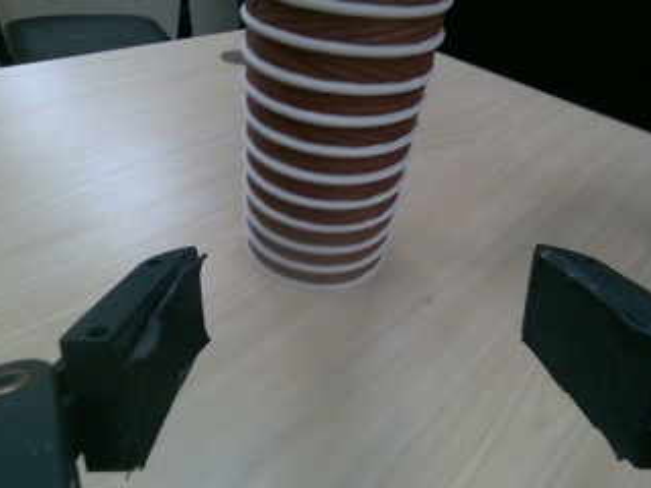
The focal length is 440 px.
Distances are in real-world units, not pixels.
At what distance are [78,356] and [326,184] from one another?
149mm

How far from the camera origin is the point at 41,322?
21.3 cm

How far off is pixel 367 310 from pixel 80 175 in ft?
0.717

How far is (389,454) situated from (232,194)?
0.644 feet

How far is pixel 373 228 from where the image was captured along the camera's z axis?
23.4 cm

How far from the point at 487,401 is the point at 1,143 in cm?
36.9

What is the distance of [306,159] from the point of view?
199mm

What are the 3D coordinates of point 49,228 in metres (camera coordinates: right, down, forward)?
(-0.165, -0.009, 0.262)

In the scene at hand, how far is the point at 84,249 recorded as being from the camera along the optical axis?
0.253m

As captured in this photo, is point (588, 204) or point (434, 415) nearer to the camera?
point (434, 415)

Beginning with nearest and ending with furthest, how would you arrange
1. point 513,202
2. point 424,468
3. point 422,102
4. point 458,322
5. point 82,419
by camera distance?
point 82,419, point 424,468, point 422,102, point 458,322, point 513,202

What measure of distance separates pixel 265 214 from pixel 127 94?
25.7 cm

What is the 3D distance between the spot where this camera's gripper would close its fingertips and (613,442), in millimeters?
62

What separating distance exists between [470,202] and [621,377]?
276 mm

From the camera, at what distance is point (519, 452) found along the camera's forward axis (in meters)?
0.193

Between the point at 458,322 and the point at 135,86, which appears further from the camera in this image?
the point at 135,86

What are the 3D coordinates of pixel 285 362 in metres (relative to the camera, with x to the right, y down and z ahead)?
(-0.019, 0.057, 0.213)

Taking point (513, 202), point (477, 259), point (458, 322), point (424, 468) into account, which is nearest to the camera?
point (424, 468)

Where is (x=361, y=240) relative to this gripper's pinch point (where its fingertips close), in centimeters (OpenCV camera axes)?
(1.0, -0.9, 12.1)

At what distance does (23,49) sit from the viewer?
0.998m

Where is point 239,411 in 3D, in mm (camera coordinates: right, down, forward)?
(-38, 73, 192)

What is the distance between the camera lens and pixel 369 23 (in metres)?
0.160

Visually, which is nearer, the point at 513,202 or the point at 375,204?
the point at 375,204

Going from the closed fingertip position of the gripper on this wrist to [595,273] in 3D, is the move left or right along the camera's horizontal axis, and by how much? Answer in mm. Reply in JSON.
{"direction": "right", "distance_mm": 42}

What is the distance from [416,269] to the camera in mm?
272

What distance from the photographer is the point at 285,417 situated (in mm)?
192

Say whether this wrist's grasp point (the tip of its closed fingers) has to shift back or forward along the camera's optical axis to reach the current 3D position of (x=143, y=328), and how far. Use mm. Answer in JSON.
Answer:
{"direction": "back", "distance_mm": 42}
